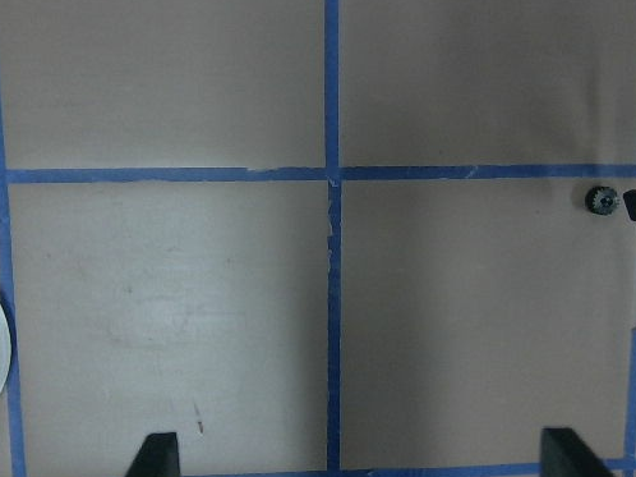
How far from the camera would you say pixel (280, 74) is?
Answer: The camera is 42.2cm from pixel (280, 74).
How far from the camera would you say pixel (499, 417) is?
Answer: The camera is 47.5cm from pixel (499, 417).
How far from the camera would you say pixel (181, 370) is?
Answer: The camera is 45.0cm from pixel (181, 370).
How far from the camera would you say pixel (3, 472) is?
Answer: The camera is 45.3cm from pixel (3, 472).
